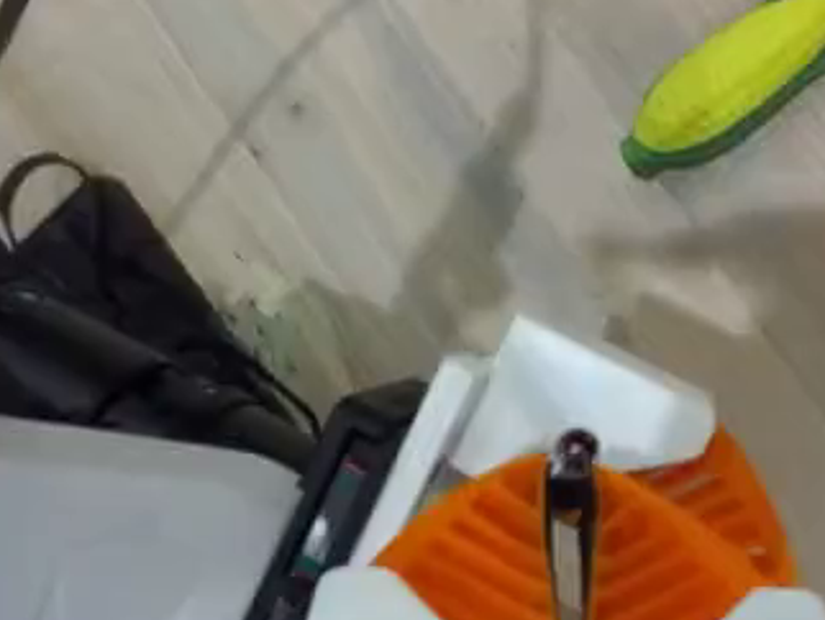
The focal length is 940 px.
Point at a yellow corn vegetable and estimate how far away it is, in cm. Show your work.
Pixel: (739, 75)
Opposite edges: (704, 42), (763, 125)
Size in pixels = sqrt((763 - 704)^2 + (125 - 42)^2) = 102 px
True size: about 3.7 cm
Distance from the camera = focal length * true size / size in pixels = 940 * 3.7 / 102 = 34.1 cm
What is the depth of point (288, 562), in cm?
21.4
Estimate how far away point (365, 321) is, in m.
0.411
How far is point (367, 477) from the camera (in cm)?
21.1
